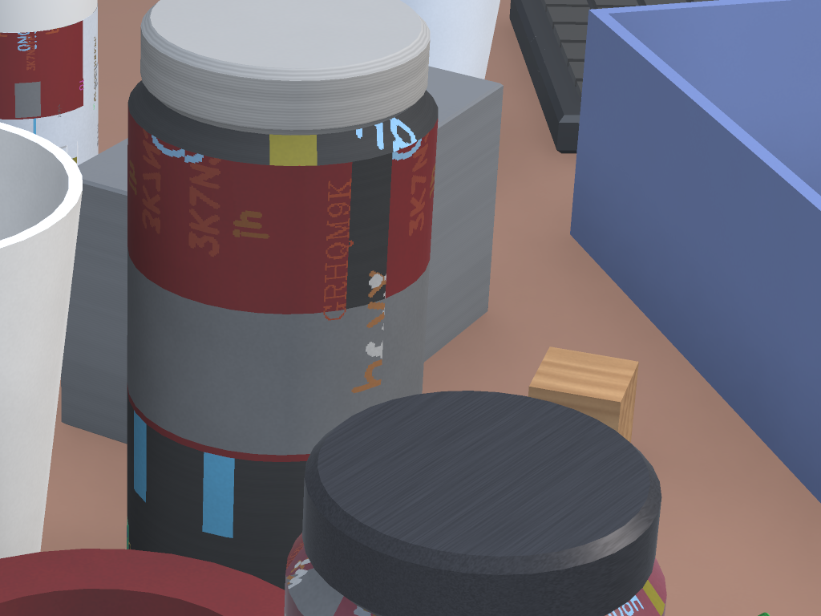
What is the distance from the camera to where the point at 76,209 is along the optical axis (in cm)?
55.9

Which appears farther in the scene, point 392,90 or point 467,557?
point 392,90

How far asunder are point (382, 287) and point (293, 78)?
0.179 ft

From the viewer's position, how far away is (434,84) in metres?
0.738

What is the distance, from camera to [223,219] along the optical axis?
21.86 inches

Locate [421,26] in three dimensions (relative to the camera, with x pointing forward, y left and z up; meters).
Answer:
(0.570, -0.002, 0.061)

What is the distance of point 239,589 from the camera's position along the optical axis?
21.34 inches

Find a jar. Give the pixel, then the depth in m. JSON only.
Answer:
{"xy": [268, 257], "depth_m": 0.557}

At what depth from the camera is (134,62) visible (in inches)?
37.14

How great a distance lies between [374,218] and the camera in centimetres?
56.1

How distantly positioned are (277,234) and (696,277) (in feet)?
0.708

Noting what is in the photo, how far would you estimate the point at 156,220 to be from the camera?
56.7 cm

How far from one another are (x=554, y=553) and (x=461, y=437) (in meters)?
0.037

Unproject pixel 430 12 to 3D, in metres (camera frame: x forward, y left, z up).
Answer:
(0.827, -0.006, 0.093)

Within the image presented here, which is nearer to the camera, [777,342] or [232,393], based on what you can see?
[232,393]

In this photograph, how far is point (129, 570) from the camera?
21.51 inches

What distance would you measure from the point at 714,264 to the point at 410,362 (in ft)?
0.540

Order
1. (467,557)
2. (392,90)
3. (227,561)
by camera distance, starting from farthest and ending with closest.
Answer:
(227,561)
(392,90)
(467,557)
